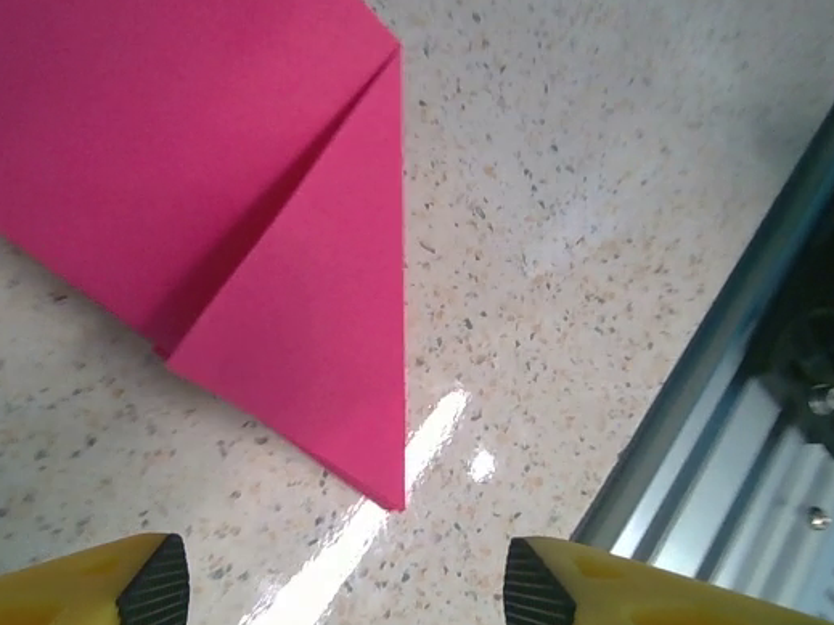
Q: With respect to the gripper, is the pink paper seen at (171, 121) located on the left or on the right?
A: left
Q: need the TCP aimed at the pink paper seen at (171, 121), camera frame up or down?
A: up
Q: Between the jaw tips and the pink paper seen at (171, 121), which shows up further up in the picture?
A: the pink paper seen at (171, 121)
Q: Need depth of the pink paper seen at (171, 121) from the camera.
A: 14.4cm
